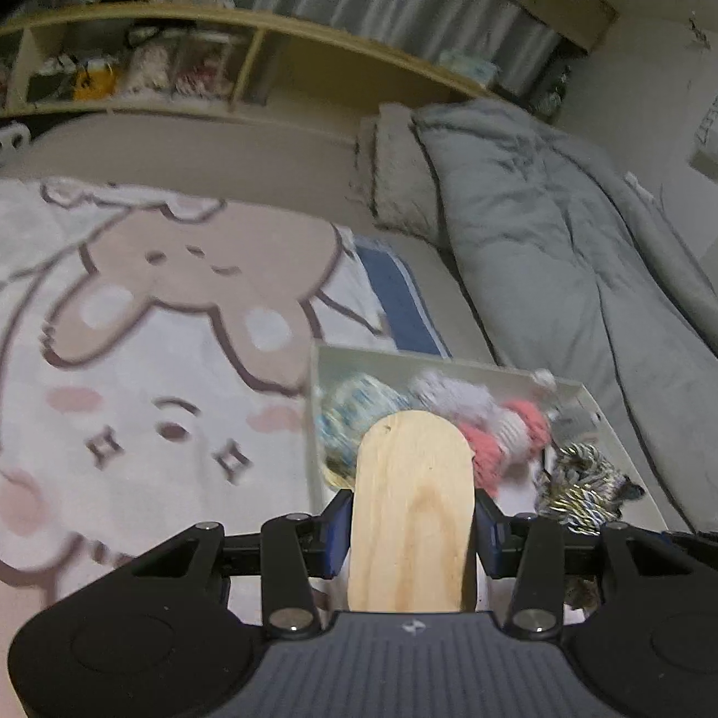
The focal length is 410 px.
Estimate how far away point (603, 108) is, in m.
0.989
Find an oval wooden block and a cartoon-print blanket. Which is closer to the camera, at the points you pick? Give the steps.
Oval wooden block: at (415, 495), depth ~ 13.0 cm
Cartoon-print blanket: at (144, 327), depth ~ 30.8 cm
Depths: 13.0 < 30.8
Closer: oval wooden block
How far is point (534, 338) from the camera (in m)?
0.511
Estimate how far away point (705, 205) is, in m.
0.752
